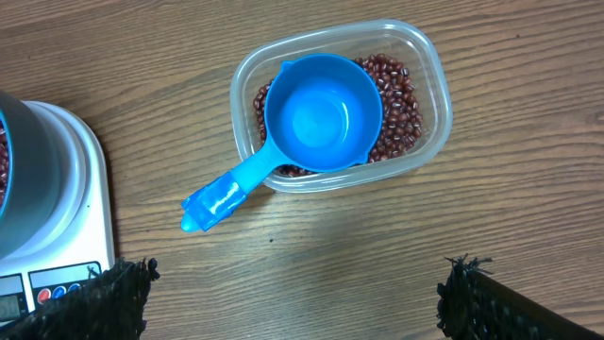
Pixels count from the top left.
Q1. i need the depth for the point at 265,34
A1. 31.1 centimetres

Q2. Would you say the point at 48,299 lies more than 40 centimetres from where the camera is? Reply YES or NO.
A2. NO

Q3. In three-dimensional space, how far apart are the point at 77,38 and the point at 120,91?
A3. 7.8 centimetres

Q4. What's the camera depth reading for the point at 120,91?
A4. 31.3 centimetres

